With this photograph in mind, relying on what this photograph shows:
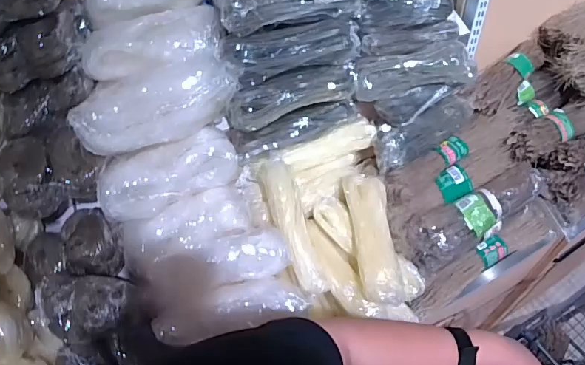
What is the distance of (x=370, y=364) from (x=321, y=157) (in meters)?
0.456

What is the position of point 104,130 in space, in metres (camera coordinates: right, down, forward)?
(-0.289, -0.062, 0.646)

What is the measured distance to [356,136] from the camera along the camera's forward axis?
832 millimetres

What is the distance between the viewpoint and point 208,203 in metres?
0.737

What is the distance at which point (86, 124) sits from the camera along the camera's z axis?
638 millimetres

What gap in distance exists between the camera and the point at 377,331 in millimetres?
457

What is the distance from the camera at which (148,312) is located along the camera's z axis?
672 mm

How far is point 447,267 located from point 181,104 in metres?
0.552

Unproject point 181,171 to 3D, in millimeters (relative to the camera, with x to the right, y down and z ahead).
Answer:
(-178, -11, 716)

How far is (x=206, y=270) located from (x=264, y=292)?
0.092 metres

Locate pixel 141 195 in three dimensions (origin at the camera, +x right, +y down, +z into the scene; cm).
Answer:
(-24.4, 3.0, 70.3)

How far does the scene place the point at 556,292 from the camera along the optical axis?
155.3cm

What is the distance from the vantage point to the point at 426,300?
2.559ft

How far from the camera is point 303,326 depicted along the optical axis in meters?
0.429

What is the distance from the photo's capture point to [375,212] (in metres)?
0.760
